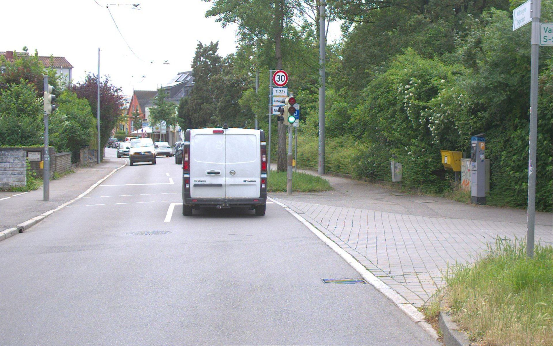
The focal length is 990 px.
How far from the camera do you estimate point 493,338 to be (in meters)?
7.13

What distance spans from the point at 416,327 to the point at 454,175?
21497mm

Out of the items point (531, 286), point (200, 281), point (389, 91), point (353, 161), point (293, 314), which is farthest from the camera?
point (353, 161)

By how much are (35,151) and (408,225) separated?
74.0 ft

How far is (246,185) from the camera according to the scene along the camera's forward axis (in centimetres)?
2069

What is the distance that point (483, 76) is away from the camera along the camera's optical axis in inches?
1000

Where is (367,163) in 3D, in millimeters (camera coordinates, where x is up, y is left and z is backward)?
(223, -3396, -36091)

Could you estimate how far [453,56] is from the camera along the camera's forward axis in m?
31.7

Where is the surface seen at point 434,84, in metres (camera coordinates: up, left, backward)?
(2.50, -4.76, -29.37)

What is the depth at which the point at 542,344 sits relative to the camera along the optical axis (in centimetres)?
669

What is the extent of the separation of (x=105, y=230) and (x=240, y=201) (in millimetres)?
2993

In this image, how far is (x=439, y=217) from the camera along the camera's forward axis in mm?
23733

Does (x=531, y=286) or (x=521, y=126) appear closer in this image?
(x=531, y=286)

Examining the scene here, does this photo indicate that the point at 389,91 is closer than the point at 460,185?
No

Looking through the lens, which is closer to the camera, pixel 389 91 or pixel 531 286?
pixel 531 286

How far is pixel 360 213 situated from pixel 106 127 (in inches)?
1806

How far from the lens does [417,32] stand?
3563cm

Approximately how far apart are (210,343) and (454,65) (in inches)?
973

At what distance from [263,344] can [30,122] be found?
35504 millimetres

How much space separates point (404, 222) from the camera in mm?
21303

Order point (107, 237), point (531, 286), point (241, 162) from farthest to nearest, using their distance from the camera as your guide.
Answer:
point (241, 162) → point (107, 237) → point (531, 286)

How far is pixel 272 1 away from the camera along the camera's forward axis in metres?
34.0

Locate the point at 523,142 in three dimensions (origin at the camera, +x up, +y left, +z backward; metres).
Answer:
(0.71, -6.53, -25.89)
